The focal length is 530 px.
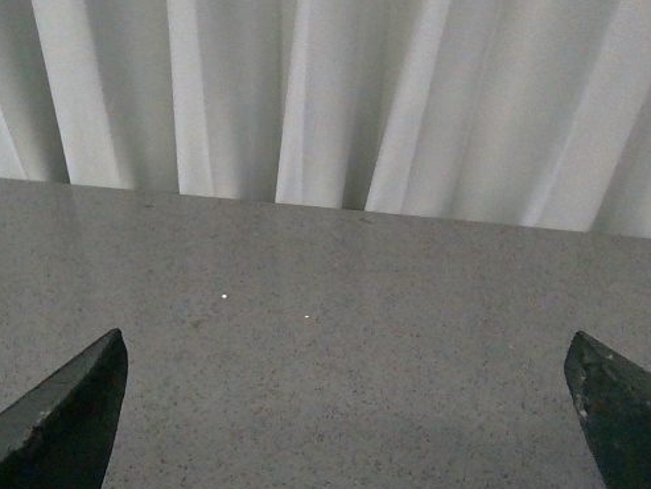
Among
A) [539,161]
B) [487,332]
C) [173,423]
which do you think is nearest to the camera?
[173,423]

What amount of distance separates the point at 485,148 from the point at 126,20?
44.7 cm

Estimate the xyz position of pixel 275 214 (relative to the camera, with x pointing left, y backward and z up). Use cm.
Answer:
(6.5, -68.0, 3.8)

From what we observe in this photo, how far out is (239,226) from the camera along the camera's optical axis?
2.129 ft

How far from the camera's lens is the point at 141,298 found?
518 mm

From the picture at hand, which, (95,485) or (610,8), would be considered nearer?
(95,485)

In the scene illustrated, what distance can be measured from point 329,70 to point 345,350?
30.3cm

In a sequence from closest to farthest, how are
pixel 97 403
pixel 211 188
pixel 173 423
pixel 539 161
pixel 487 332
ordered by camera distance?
pixel 97 403, pixel 173 423, pixel 487 332, pixel 539 161, pixel 211 188

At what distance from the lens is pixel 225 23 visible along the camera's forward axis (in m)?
0.564

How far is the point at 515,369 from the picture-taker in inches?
18.56

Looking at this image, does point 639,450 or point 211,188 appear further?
point 211,188

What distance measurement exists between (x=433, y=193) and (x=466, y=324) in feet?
0.692

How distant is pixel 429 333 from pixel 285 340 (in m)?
0.136

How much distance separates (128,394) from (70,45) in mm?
404

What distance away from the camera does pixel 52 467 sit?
71 mm

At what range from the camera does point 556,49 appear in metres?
0.565

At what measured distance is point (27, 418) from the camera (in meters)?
0.070

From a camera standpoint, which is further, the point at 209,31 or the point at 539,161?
the point at 539,161

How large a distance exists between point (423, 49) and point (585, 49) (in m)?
0.168

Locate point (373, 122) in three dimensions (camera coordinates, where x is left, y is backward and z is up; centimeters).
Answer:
(-5.7, -64.8, 14.9)

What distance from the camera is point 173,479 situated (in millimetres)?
357

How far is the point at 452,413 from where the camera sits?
0.425m

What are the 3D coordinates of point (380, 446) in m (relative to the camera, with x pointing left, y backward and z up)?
(-0.041, -0.393, -0.149)
